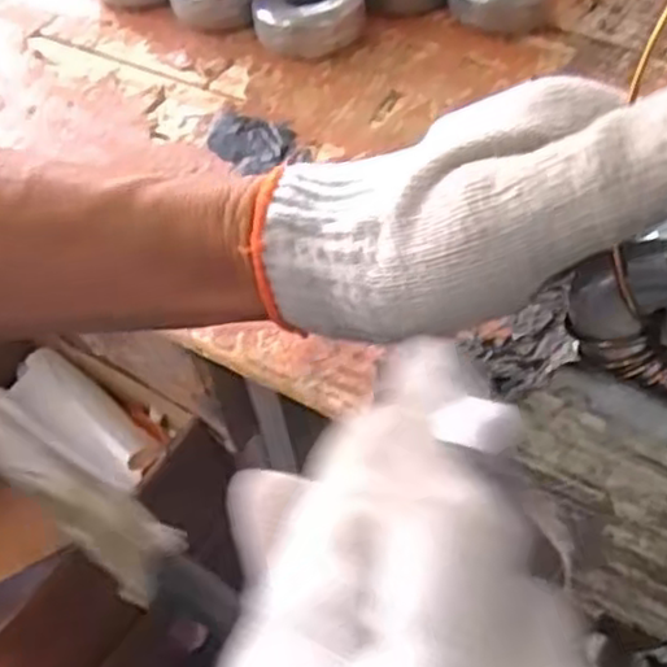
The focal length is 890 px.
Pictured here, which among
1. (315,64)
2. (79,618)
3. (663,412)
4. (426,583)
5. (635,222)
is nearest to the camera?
(426,583)

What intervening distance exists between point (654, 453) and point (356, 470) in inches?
3.63

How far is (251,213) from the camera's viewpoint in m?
0.25

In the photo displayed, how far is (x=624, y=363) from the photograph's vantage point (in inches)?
9.81

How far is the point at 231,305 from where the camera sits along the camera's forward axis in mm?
273

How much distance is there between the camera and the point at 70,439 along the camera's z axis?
102.3 cm

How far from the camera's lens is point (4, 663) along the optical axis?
86.4 centimetres

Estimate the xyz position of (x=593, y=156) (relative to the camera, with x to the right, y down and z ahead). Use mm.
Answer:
(57, -39, 193)

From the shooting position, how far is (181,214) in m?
0.26

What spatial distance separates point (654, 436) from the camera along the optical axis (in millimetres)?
241

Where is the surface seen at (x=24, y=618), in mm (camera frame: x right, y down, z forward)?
(-292, 269, 869)

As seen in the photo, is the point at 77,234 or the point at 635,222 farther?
the point at 77,234

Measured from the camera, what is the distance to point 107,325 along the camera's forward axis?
0.28 m

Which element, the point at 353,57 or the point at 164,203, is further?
the point at 353,57

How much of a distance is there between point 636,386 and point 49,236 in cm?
17.3

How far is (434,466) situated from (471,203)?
65 millimetres

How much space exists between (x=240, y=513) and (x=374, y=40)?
0.46 m

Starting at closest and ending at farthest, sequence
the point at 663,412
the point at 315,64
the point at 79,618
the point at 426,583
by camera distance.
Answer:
the point at 426,583, the point at 663,412, the point at 315,64, the point at 79,618

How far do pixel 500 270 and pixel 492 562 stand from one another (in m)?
0.07

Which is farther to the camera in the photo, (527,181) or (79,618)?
(79,618)

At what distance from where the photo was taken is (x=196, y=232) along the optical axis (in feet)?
0.83

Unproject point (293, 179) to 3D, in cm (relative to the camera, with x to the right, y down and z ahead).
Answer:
(-1.1, -4.4, 25.7)

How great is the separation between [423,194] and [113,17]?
0.51 meters
